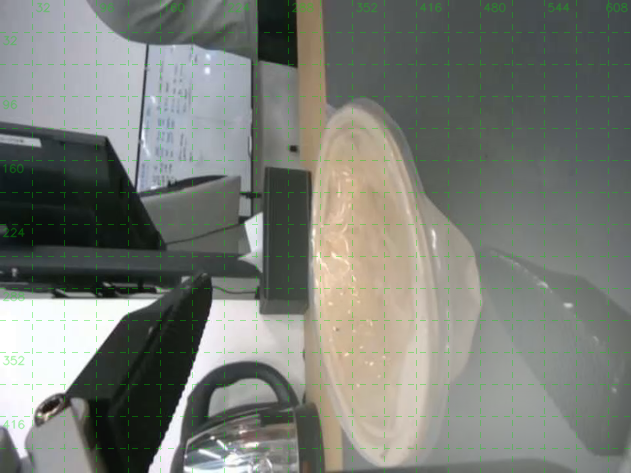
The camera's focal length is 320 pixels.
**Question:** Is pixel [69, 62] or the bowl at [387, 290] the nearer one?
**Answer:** The bowl at [387, 290]

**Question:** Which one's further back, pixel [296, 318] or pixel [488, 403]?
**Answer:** Pixel [296, 318]

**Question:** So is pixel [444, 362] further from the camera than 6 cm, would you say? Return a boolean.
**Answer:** True

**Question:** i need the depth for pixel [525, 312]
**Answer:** 9.3 cm

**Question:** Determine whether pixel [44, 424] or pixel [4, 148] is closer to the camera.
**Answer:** Pixel [44, 424]

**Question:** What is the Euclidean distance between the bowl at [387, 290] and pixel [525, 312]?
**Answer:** 13.7 cm

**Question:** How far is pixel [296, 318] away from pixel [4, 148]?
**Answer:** 60.4 cm

